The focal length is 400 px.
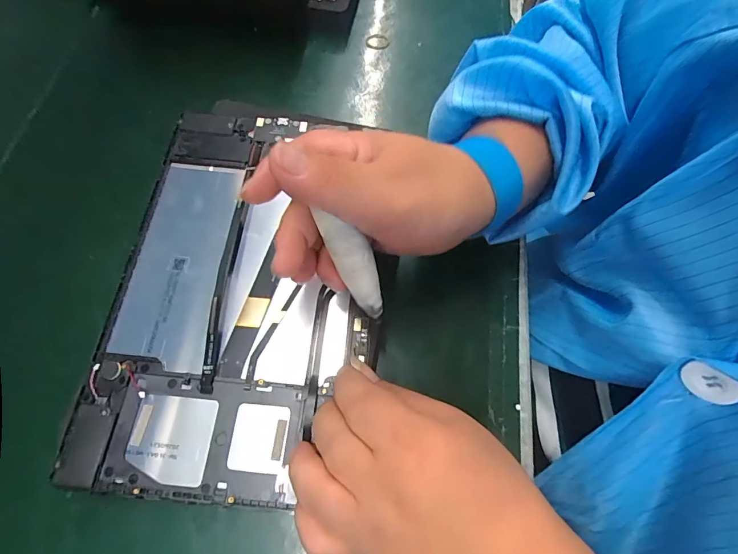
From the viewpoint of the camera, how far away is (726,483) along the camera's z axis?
158mm

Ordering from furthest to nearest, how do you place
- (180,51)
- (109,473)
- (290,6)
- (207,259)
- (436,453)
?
(180,51) → (290,6) → (207,259) → (109,473) → (436,453)

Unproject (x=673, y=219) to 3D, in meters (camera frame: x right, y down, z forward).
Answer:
(0.135, -0.025, 0.176)

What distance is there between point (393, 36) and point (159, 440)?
1.185 feet

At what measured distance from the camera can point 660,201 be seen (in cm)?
17.8

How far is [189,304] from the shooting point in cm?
23.6

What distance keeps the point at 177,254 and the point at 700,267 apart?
0.270m

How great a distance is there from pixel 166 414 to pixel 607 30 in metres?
0.305

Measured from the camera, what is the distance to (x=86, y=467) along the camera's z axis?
19.6 centimetres

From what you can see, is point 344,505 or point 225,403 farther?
point 225,403

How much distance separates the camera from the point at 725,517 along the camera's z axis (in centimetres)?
15.6

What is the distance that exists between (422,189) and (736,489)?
0.170 m

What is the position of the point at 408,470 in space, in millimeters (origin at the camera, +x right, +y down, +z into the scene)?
(16, 76, 155)

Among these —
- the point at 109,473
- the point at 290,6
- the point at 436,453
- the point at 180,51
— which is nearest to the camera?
the point at 436,453

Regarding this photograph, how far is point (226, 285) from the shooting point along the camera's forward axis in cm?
24.0

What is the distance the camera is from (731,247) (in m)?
0.162

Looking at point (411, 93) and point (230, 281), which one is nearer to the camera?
point (230, 281)

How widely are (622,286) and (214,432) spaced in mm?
225

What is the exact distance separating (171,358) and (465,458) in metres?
0.163

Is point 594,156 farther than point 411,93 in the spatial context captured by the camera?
No

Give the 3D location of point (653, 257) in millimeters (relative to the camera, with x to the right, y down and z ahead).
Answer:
(133, -9, 186)

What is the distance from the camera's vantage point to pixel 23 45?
490mm

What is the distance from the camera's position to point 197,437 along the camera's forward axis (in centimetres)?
20.6
